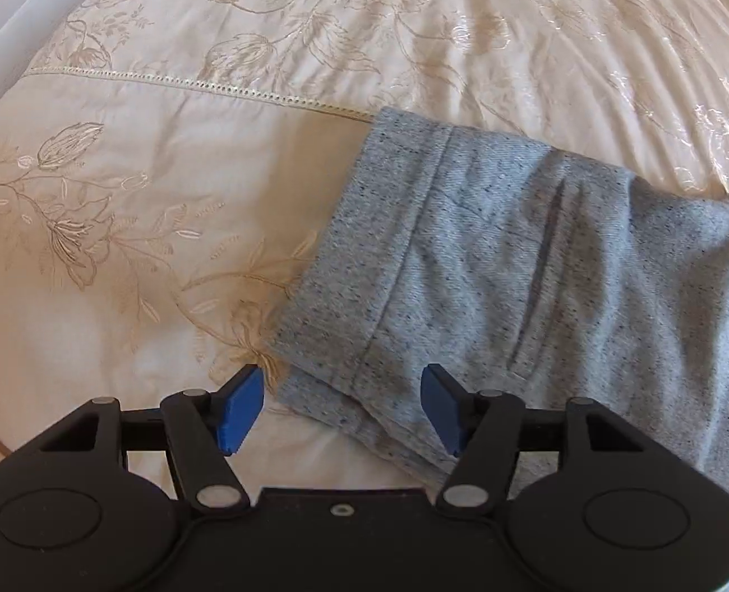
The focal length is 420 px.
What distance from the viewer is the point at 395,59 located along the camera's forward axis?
0.235 m

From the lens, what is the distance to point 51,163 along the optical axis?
213 mm

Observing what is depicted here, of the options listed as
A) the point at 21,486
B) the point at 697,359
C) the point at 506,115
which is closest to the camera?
the point at 21,486

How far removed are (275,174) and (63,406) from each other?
17.7 centimetres

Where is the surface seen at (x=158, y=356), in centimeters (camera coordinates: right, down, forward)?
(-10.3, 3.1, 18.7)

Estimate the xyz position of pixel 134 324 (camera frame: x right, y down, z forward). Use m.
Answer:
(-0.119, 0.016, 0.191)

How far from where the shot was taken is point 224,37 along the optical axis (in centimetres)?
23.9

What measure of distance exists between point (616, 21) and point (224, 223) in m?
0.366

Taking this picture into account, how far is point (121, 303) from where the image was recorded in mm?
193

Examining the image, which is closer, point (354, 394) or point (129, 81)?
point (354, 394)

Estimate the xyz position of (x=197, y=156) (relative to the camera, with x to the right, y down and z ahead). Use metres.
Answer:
(-0.097, -0.081, 0.217)

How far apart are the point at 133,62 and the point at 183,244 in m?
0.165

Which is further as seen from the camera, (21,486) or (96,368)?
(96,368)

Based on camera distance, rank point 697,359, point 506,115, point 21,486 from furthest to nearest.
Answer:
point 506,115
point 697,359
point 21,486

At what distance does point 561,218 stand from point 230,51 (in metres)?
0.234

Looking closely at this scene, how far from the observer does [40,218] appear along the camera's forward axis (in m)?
0.203

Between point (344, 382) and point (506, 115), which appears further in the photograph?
point (506, 115)

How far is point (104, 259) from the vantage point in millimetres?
199

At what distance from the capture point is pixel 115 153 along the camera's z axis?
0.712ft

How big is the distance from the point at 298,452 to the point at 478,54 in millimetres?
263

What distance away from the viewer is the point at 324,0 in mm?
247

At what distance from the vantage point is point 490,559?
4.8 centimetres
